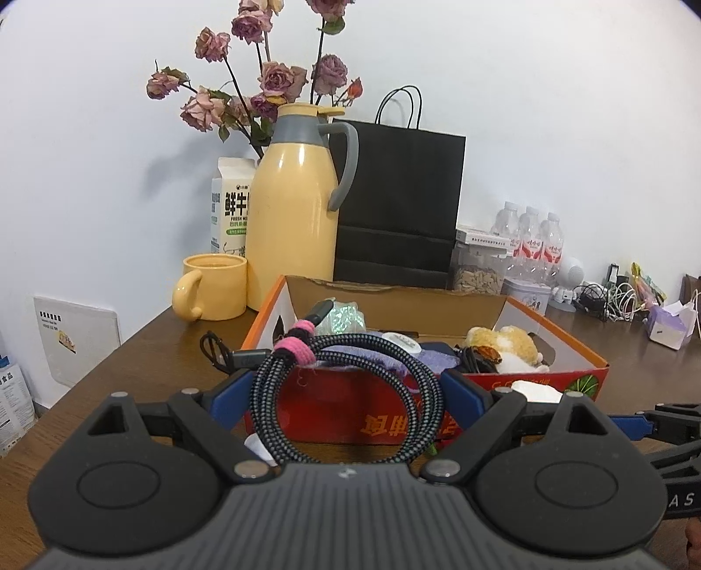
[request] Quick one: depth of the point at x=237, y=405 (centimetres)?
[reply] Approximately 12.2 cm.
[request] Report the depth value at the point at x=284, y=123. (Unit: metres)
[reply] That's 0.426 m.
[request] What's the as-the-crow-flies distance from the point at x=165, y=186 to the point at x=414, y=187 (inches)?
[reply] approx 22.3 in
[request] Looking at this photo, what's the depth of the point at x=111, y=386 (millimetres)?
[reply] Around 249 mm.
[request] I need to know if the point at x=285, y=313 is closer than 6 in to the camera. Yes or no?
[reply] No
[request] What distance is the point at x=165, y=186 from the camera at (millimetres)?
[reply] Somewhere near 663 mm.
